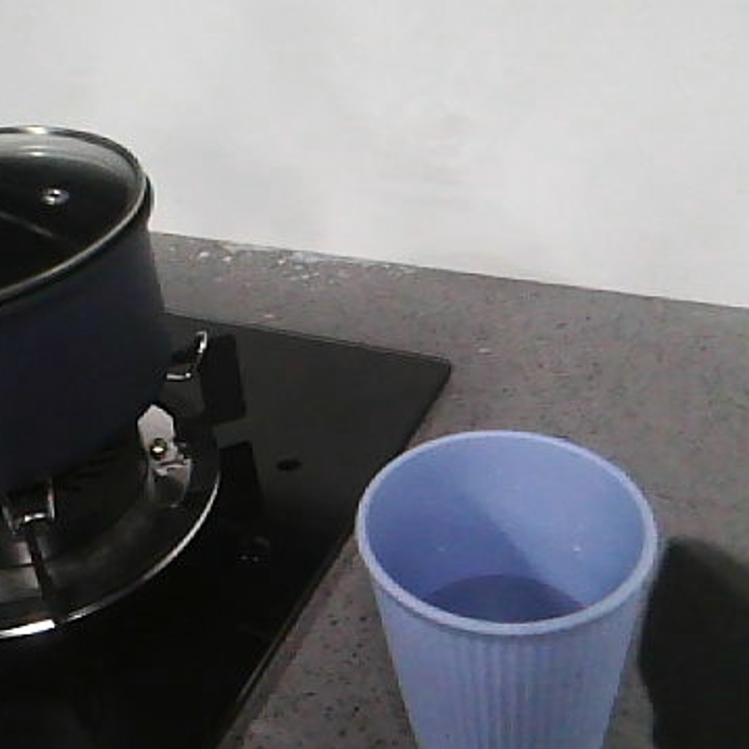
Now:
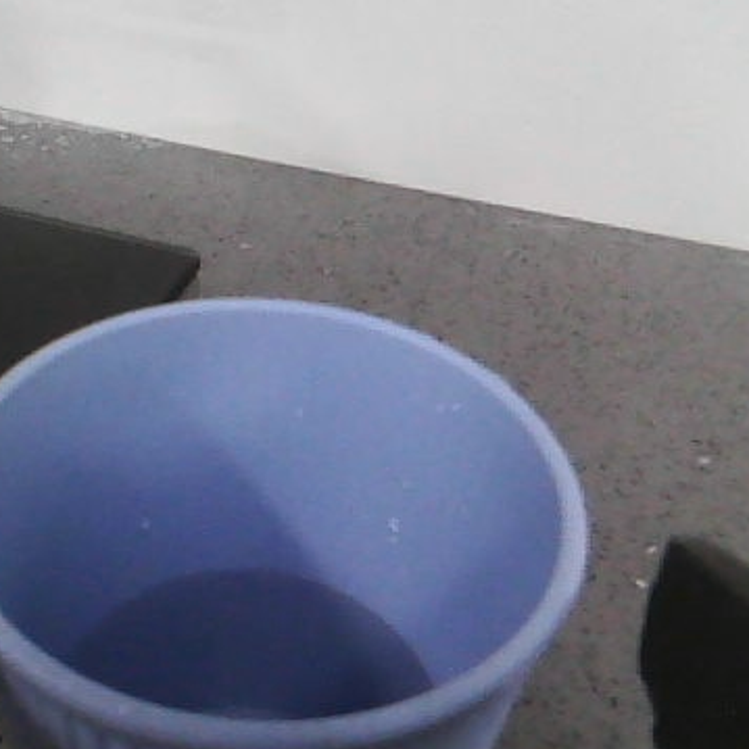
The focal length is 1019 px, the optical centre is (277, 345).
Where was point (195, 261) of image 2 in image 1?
[448, 367]
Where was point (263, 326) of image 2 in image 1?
[499, 448]
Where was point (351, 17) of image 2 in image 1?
[552, 175]
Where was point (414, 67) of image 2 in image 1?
[604, 206]
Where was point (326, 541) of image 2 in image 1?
[541, 561]
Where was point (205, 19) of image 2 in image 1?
[443, 183]
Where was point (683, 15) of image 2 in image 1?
out of view
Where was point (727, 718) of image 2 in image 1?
on the gripper
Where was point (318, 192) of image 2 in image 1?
[536, 301]
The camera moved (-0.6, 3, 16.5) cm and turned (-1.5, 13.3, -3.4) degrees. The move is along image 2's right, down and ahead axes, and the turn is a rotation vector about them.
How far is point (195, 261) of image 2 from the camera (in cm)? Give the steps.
Same point in image 1: (448, 367)
Lens distortion: small
With the camera's turn undone = (448, 367) rotated by (1.5, -13.3, 3.4) degrees = (209, 343)
Disparity in y = 343 − 261 = 82 px
Pixels from centre = 343 − 345 = -2 px
Depth = (focal length × move down − pixels from centre × move ahead) / disparity = (1019 × 3 − (-2) × 16.5) / 82 = (3057 − (-33)) / 82 = 3090 / 82 = 37.7 cm
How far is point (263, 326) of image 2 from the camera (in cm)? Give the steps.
Same point in image 1: (499, 448)
Lens distortion: small
With the camera's turn undone = (499, 448) rotated by (1.5, -13.3, 3.4) degrees = (253, 425)
Disparity in y = 425 − 326 = 99 px
Pixels from centre = 425 − 345 = 80 px
Depth = (focal length × move down − pixels from centre × move ahead) / disparity = (1019 × 3 − 80 × 16.5) / 99 = (3057 − 1320) / 99 = 1737 / 99 = 17.5 cm
